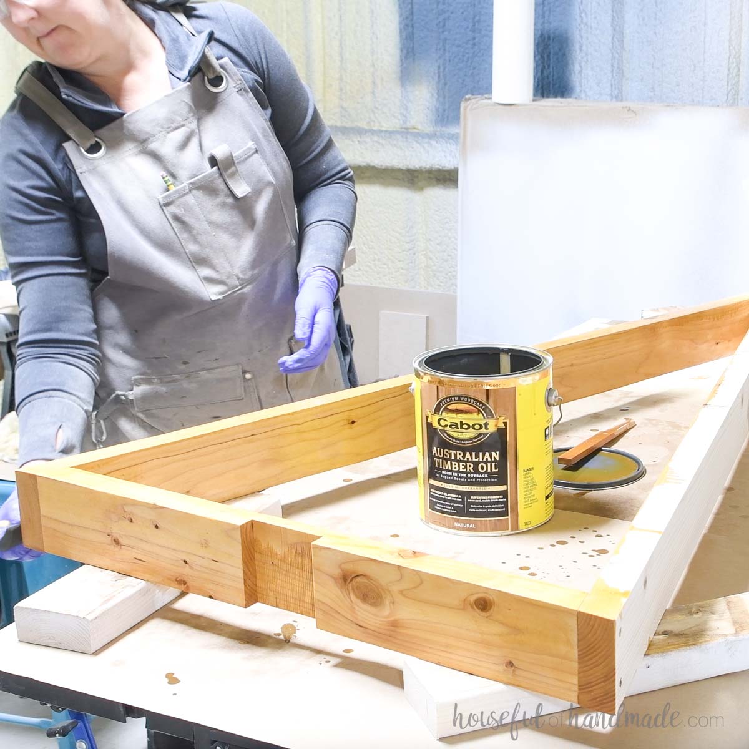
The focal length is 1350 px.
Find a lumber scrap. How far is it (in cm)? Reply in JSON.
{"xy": [98, 602], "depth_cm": 151.1}
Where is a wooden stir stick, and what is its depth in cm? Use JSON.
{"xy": [594, 442], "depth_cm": 186.9}
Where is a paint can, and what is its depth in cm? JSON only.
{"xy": [485, 439], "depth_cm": 157.4}
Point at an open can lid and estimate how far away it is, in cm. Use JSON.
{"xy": [598, 470], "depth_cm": 181.6}
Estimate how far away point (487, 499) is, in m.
1.614
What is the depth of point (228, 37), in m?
2.270
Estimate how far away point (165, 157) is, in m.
2.212
